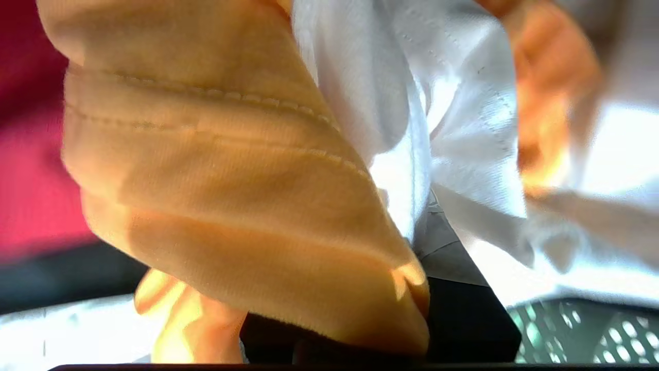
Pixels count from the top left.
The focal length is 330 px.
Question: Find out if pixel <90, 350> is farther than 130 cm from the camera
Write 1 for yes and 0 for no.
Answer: 0

